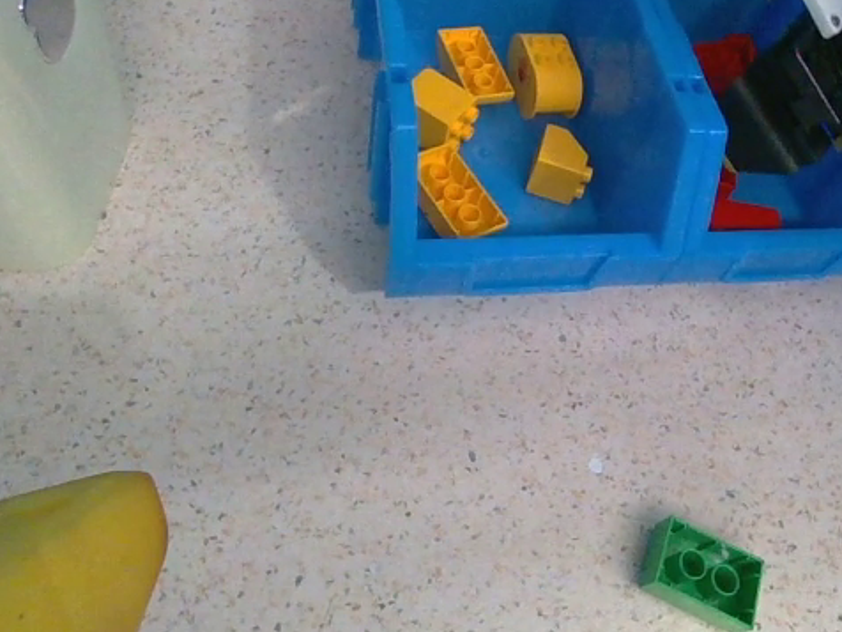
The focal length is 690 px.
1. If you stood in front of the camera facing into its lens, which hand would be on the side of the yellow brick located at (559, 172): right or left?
Left
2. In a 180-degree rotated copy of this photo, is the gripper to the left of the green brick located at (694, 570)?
No
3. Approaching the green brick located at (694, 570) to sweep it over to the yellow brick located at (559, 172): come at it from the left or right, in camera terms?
Right
